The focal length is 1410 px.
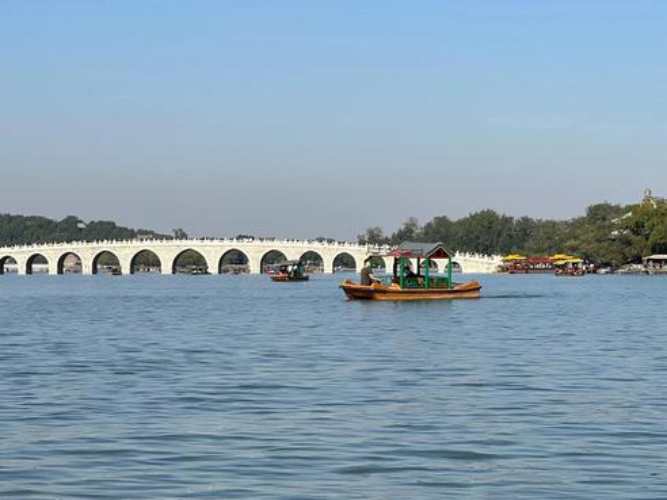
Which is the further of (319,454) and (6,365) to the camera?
(6,365)

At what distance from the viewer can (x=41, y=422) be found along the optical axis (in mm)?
18674

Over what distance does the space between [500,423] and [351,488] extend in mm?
5401

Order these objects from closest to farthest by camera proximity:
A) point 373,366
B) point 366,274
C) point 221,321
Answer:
point 373,366
point 221,321
point 366,274

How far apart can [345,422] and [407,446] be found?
2.34 metres

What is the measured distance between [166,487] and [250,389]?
986 centimetres

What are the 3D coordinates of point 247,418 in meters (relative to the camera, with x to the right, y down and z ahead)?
(-1.16, 2.26, 18.96)

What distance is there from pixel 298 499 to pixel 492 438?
15.3 ft

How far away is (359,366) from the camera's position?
28166 mm

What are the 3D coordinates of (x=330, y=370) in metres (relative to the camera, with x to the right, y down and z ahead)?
(-0.07, 2.32, 27.15)

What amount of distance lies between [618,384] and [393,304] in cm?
4064

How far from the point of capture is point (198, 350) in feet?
112

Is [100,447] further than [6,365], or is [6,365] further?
[6,365]

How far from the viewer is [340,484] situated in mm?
13455

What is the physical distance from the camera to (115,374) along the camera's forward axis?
26826 mm

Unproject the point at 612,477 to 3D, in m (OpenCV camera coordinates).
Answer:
(2.73, 2.23, 13.92)

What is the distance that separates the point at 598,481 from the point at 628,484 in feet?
0.95

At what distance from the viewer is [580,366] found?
28359 millimetres

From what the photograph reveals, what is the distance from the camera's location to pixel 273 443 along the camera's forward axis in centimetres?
1635

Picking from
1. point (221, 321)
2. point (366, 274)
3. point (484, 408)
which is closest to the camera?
point (484, 408)

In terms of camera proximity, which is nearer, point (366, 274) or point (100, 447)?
point (100, 447)

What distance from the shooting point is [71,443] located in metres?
16.4

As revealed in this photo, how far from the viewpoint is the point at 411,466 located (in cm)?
1459
